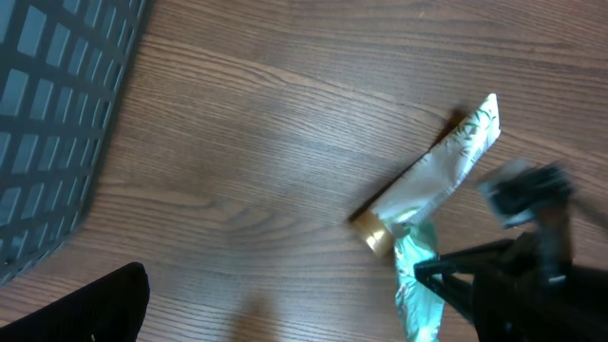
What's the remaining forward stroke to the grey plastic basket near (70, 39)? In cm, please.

16.2 centimetres

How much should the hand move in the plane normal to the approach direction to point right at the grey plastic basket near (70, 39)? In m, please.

0.164 metres to the left / 0.062 metres up

